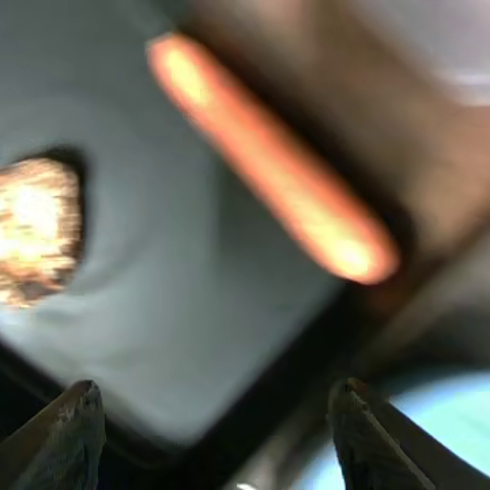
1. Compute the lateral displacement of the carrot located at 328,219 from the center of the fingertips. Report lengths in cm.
right by 4.7
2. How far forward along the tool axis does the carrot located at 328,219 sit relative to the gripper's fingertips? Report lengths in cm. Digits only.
10.1
